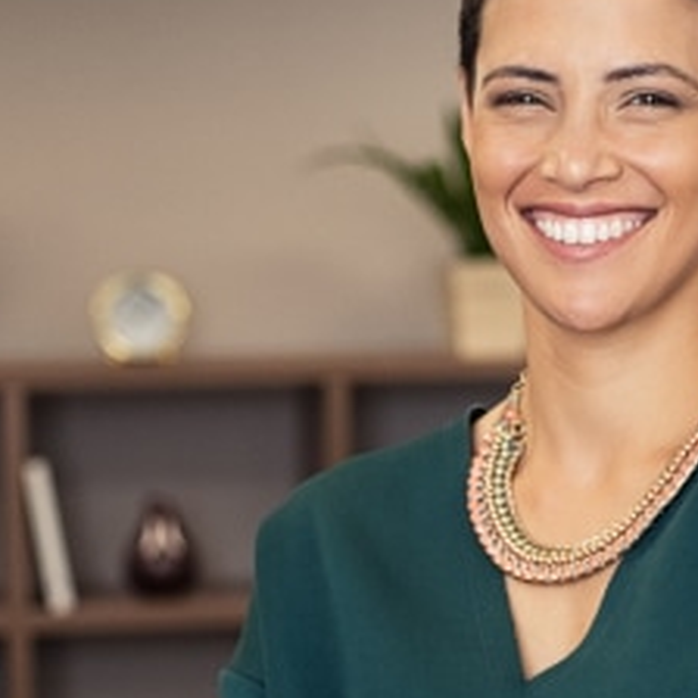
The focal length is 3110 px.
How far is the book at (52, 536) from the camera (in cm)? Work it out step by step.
Endpoints: (34, 456), (63, 616)
True size: about 31.8 cm
Size in pixels = sqrt((63 - 34)^2 + (616 - 456)^2) = 163 px
Depth = focal length * true size / size in pixels = 3110 * 31.8 / 163 = 606.7 cm
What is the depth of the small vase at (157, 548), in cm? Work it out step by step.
Endpoints: (162, 499), (162, 597)
True size: about 19.3 cm
Size in pixels = 597 - 499 = 98 px
Depth = focal length * true size / size in pixels = 3110 * 19.3 / 98 = 612.5 cm
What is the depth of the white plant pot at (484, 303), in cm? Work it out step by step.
Endpoints: (485, 258), (485, 362)
True size: about 20.5 cm
Size in pixels = 362 - 258 = 104 px
Depth = focal length * true size / size in pixels = 3110 * 20.5 / 104 = 613.0 cm
